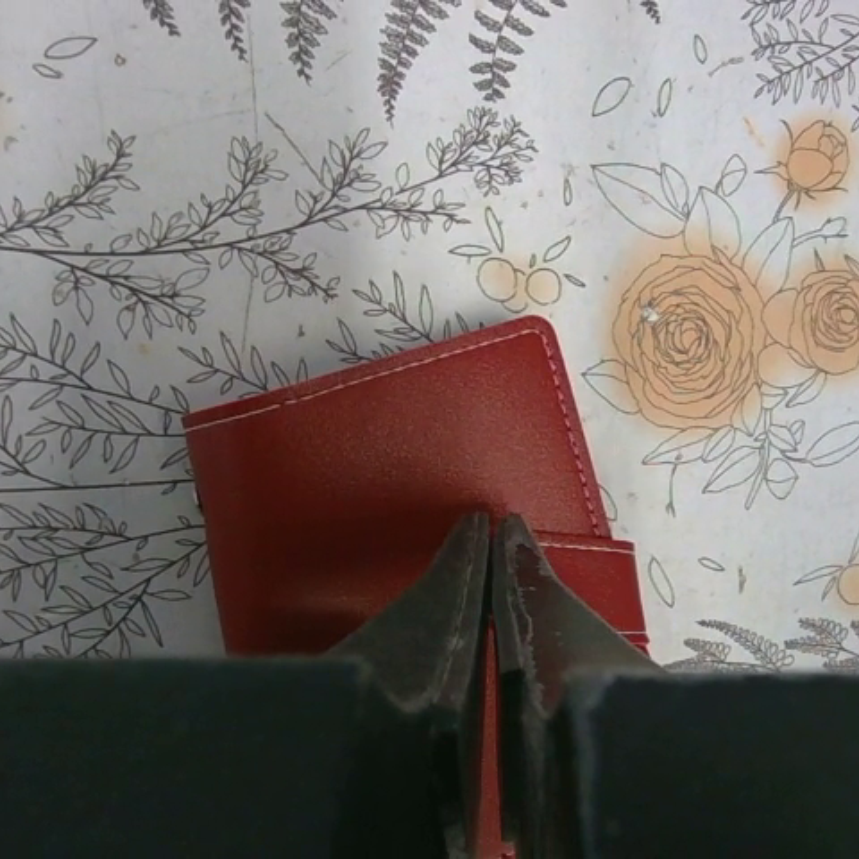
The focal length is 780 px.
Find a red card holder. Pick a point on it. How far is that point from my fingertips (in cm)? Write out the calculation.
Where the fingertips would meet: at (490, 533), depth: about 14.9 cm
Red card holder: at (346, 460), depth: about 14.5 cm
Forward = object depth - fingertip depth = 14.5 - 14.9 = -0.4 cm
Right of the fingertips: about -2.7 cm
Down from the fingertips: about -1.4 cm
Total distance = sqrt(forward^2 + right^2 + down^2) = sqrt((-0.4)^2 + (-2.7)^2 + (-1.4)^2) = 3.1 cm
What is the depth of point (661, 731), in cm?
3.1
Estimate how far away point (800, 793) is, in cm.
3.0
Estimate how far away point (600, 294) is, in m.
0.17
